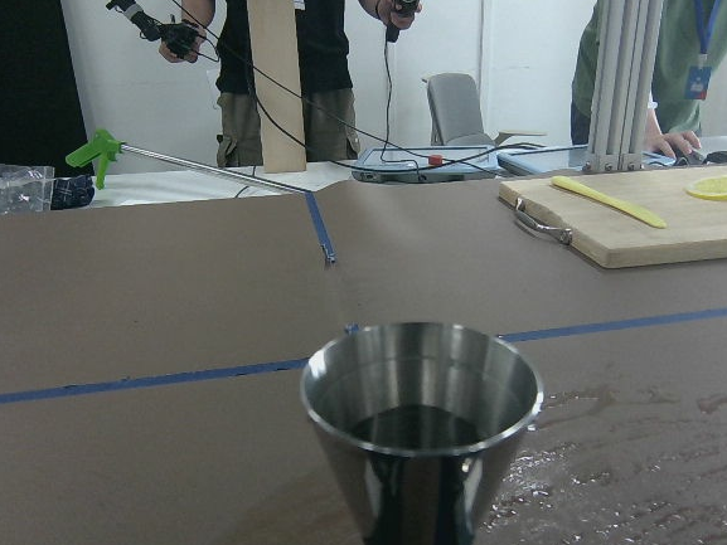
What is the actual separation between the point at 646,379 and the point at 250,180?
2.727 feet

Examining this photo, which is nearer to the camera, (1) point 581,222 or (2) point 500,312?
(2) point 500,312

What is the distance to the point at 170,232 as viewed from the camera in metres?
0.59

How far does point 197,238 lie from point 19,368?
23.6 centimetres

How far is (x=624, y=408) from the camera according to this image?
0.30 m

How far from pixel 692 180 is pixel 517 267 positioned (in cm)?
31.1

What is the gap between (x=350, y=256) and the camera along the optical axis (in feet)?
1.68

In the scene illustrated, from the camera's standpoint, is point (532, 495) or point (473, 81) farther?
point (473, 81)

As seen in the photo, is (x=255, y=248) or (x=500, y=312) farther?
(x=255, y=248)

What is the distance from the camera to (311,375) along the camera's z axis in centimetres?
14.9

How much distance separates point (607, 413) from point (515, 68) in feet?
8.45

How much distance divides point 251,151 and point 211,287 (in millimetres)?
1266

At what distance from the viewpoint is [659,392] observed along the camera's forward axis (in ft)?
1.01

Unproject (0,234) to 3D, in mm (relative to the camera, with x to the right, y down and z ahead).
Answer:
(-370, -39, 605)

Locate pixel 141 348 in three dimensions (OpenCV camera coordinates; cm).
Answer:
(-14.0, 4.8, 37.5)

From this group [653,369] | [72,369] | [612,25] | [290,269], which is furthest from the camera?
[612,25]

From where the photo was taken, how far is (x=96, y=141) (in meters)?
1.19

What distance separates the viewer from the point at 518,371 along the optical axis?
0.15 metres

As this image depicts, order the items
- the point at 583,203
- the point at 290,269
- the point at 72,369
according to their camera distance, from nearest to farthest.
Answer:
the point at 72,369, the point at 290,269, the point at 583,203

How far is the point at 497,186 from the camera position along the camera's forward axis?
71.6 cm

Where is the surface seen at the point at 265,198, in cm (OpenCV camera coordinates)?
(-11.6, -8.8, 69.9)

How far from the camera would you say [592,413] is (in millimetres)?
294

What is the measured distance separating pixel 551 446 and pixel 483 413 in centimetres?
13.4
